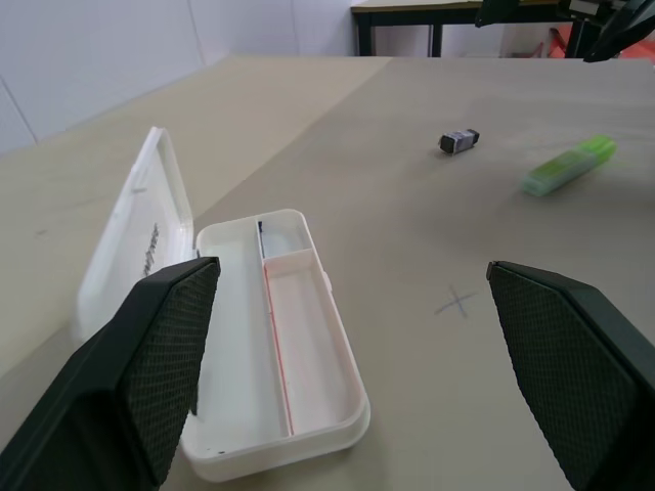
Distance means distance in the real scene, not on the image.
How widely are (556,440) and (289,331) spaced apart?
0.553 feet

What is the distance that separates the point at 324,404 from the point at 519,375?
0.122m

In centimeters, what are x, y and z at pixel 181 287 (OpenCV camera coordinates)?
(-2.8, 0.8, 7.8)

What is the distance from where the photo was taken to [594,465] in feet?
0.210

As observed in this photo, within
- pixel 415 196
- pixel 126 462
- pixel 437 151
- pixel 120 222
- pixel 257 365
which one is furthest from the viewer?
pixel 437 151

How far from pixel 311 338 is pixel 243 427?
0.193 ft

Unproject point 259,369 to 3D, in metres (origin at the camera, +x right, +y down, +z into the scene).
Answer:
(-0.035, 0.064, 0.211)

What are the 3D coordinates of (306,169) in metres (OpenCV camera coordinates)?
(-0.021, -0.078, 0.402)

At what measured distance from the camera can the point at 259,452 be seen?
169 millimetres

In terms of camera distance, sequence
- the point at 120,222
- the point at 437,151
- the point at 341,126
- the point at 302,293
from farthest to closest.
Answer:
the point at 341,126
the point at 437,151
the point at 302,293
the point at 120,222

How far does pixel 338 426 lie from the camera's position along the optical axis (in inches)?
6.77

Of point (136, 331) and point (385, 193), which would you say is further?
point (385, 193)

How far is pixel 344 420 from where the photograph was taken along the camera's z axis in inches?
6.82

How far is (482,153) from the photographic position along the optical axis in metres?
0.396

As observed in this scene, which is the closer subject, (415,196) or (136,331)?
(136,331)

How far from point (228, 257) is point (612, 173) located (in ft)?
1.087

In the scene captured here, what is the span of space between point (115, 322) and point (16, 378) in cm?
22.9

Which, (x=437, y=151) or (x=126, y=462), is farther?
(x=437, y=151)

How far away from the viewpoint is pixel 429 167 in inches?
15.03

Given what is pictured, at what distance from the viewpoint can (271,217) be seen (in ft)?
1.075

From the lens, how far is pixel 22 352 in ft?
0.812

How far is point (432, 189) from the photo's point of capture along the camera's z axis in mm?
345

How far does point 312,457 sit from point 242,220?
19.0 centimetres
